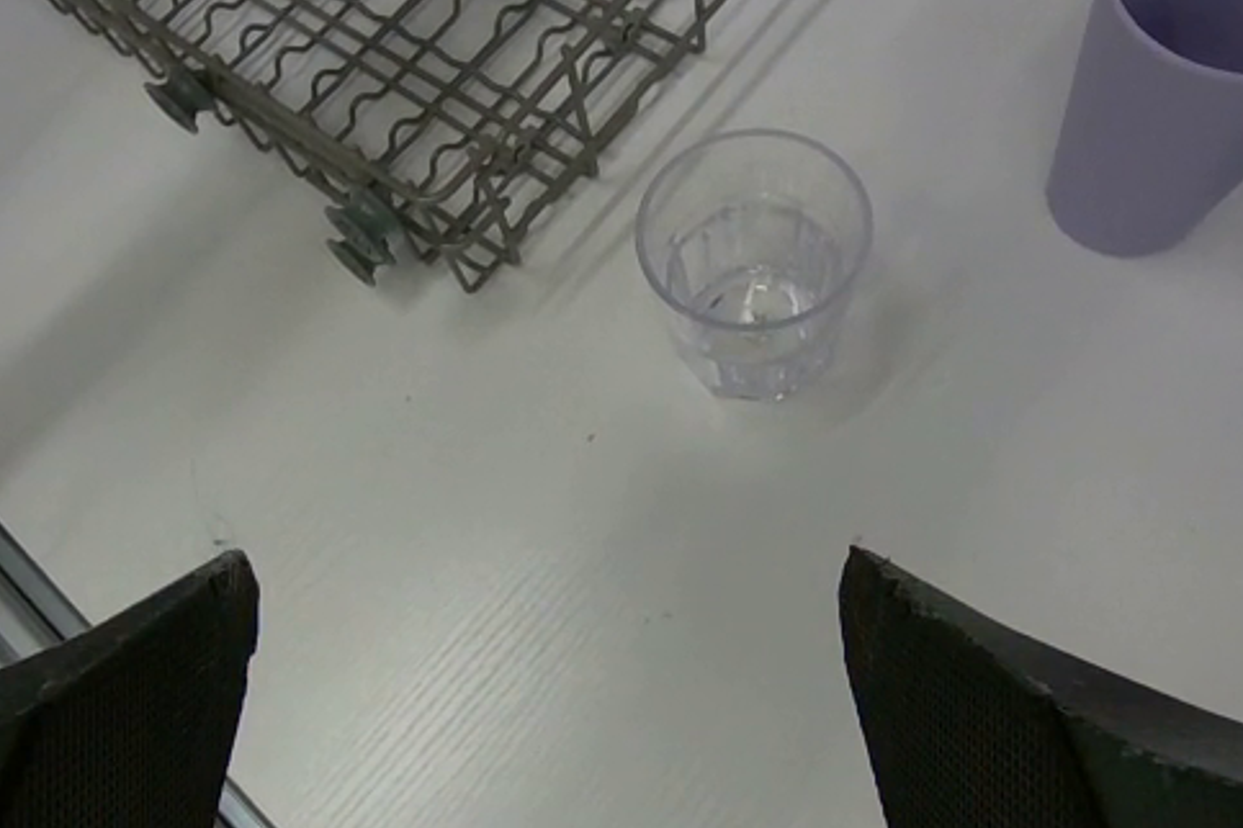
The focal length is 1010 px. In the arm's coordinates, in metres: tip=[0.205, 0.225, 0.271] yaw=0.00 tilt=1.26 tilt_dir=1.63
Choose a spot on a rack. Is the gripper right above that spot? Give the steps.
Rack: pixel (433, 45)
Spot straight below the gripper: (677, 746)
Offset right in the image: about -0.105 m
Offset up in the image: about 0.350 m
Image right, in the arm's axes = (cos(yaw), sin(yaw)) = (cos(0.00), sin(0.00)) = (1.000, 0.000)
Image up, in the arm's axes = (-sin(yaw), cos(yaw)) = (0.000, 1.000)
Move = offset right * image right + offset up * image up = -0.105 * (1.000, 0.000) + 0.350 * (0.000, 1.000) = (-0.105, 0.350) m
Goal = tip + move = (0.205, 0.225) + (-0.105, 0.350) = (0.100, 0.575) m
Distance to move = sqrt((-0.105)^2 + 0.350^2) = 0.365 m
Lined up (within 0.02 m)? 0.365 >= 0.02, so no
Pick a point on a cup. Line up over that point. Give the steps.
Cup: pixel (1239, 6)
Spot straight below the gripper: (677, 746)
Offset right in the image: about 0.221 m
Offset up in the image: about 0.239 m
Image right, in the arm's axes = (cos(yaw), sin(yaw)) = (cos(0.00), sin(0.00)) = (1.000, 0.000)
Image up, in the arm's axes = (-sin(yaw), cos(yaw)) = (0.000, 1.000)
Move = offset right * image right + offset up * image up = 0.221 * (1.000, 0.000) + 0.239 * (0.000, 1.000) = (0.221, 0.239) m
Goal = tip + move = (0.205, 0.225) + (0.221, 0.239) = (0.426, 0.464) m
Distance to move = sqrt(0.221^2 + 0.239^2) = 0.326 m
Lined up before the move (within 0.02 m)? 0.326 >= 0.02, so no
